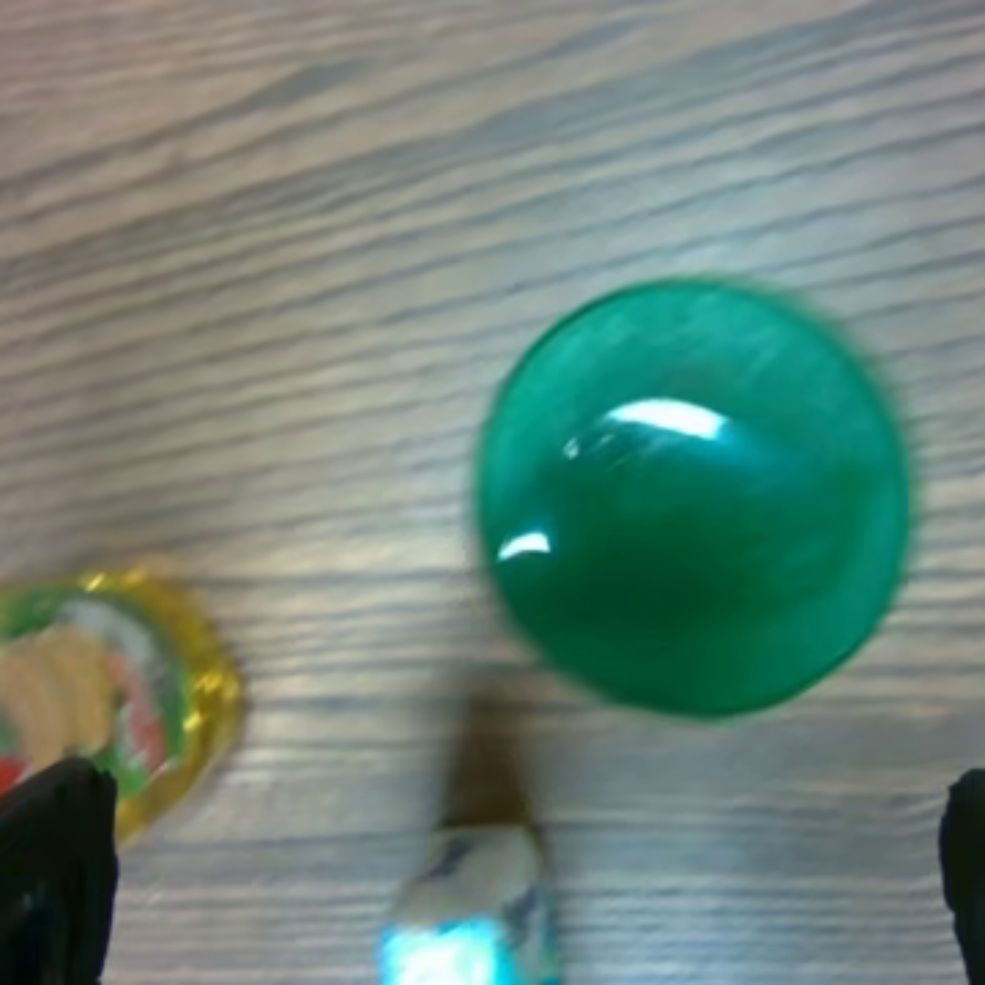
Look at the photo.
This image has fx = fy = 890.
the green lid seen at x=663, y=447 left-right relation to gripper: Right
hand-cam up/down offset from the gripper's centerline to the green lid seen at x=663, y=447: 0.9 inches up
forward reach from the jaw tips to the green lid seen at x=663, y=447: 1.9 inches
